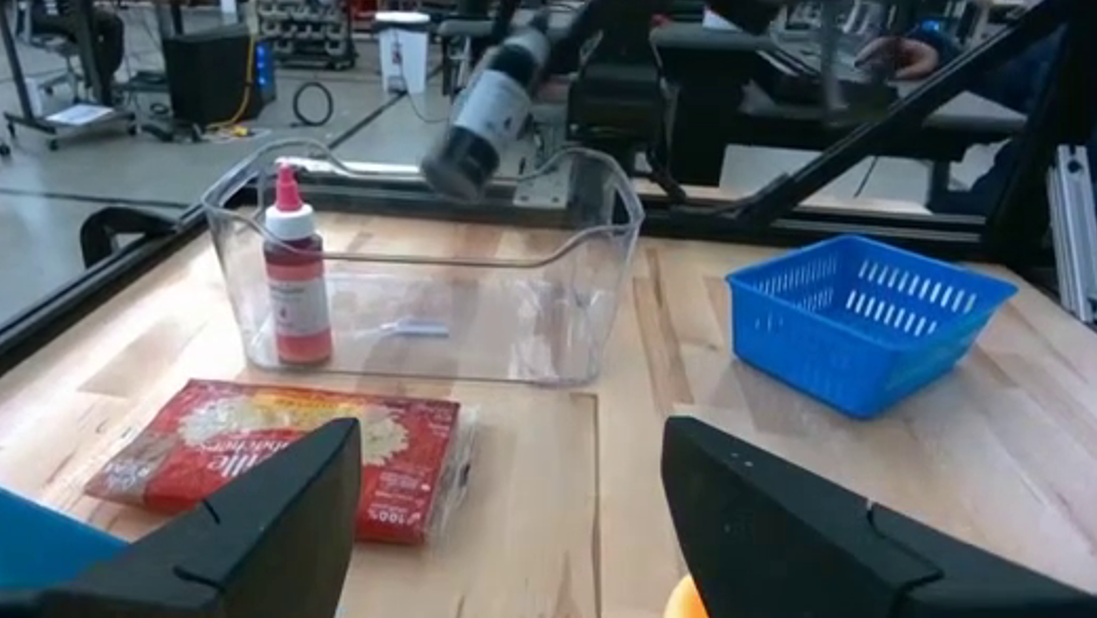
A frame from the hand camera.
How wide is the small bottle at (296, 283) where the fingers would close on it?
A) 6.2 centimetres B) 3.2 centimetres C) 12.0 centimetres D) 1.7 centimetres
B
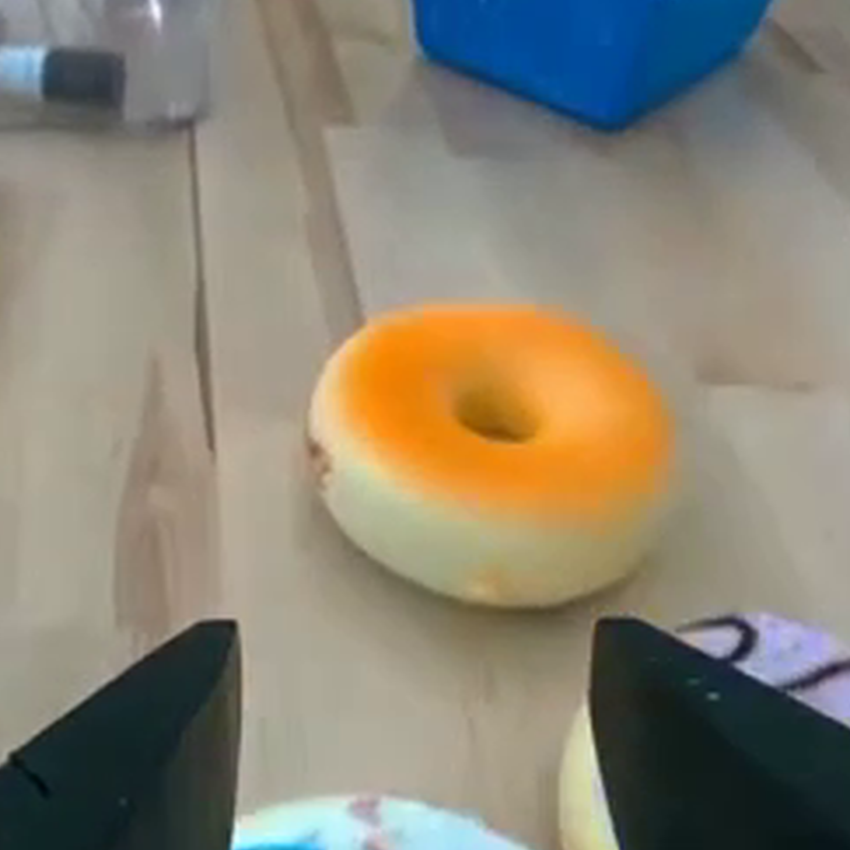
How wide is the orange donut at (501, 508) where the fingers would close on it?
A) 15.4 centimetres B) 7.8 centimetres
B
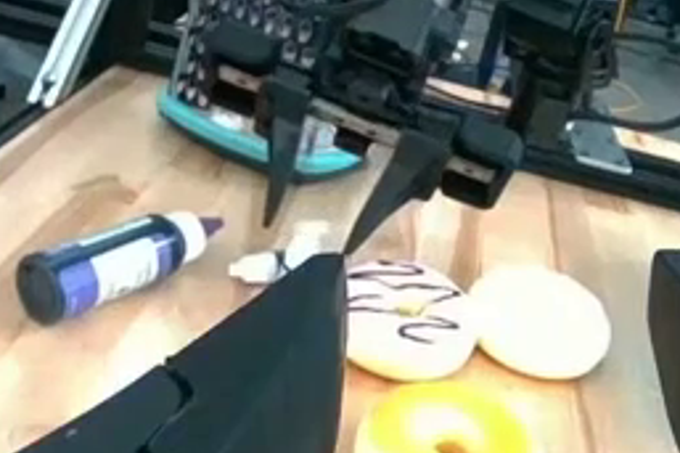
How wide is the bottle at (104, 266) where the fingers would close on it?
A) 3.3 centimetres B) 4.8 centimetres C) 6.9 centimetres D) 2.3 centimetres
A
